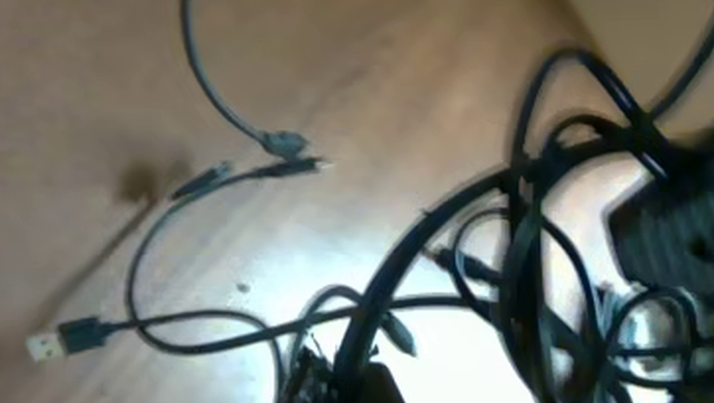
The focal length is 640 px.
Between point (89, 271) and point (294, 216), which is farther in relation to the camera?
point (294, 216)

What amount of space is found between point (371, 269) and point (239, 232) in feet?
0.340

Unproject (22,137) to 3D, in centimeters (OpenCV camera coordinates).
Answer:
(-15.7, -3.0, 29.8)

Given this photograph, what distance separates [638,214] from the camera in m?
0.138

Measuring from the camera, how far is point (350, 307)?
1.336ft

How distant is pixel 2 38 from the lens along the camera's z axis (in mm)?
304

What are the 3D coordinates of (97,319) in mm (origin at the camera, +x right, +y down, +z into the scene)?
(-121, 54, 300)

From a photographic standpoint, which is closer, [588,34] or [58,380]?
[58,380]

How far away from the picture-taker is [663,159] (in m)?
0.135

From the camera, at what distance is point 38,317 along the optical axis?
0.929 feet

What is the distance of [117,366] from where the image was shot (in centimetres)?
30.1

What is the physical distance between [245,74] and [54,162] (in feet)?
0.450

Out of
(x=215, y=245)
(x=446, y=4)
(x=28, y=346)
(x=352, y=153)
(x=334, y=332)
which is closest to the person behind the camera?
(x=28, y=346)

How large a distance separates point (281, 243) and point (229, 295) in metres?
0.049

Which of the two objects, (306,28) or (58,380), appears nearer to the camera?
(58,380)

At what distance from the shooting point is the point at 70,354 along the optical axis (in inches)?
11.31

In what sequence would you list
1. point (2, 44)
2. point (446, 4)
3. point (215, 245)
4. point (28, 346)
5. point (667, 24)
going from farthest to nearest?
point (667, 24), point (446, 4), point (215, 245), point (2, 44), point (28, 346)

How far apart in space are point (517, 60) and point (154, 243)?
1.496 ft

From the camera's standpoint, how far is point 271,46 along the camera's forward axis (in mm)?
423

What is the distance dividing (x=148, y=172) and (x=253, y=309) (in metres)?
0.094

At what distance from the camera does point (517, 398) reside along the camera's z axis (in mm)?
500

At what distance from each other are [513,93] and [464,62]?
0.075 m

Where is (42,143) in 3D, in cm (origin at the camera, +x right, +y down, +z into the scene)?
(-15.1, -2.8, 30.4)
